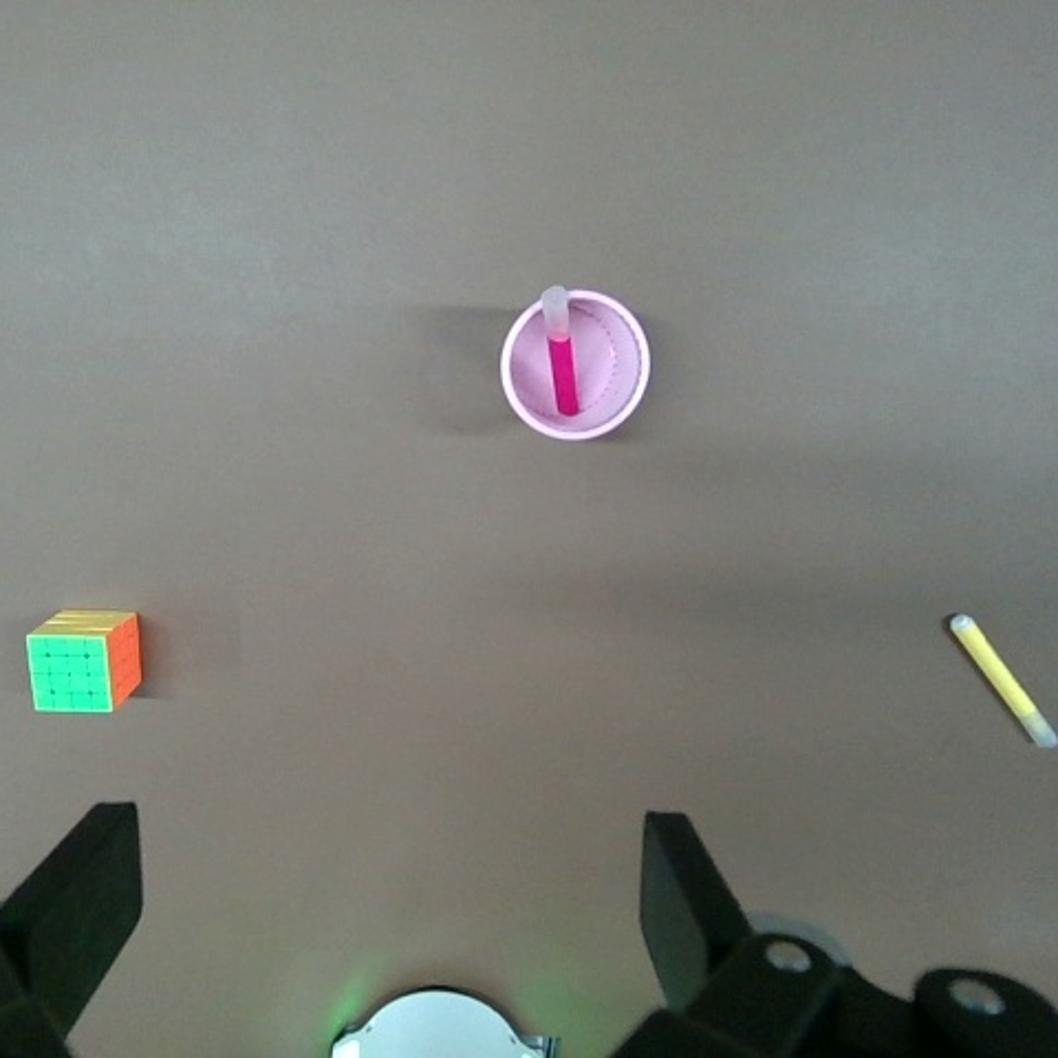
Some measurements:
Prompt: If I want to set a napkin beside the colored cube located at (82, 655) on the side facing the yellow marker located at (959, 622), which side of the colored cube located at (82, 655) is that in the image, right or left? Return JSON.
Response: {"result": "right"}

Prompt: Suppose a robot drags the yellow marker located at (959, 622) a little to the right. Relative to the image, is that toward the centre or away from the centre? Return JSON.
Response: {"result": "away from the centre"}

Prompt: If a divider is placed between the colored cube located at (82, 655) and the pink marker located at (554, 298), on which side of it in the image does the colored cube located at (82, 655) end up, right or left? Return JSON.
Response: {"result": "left"}

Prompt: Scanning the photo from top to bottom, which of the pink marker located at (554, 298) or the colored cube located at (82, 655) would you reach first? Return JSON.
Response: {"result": "the pink marker"}

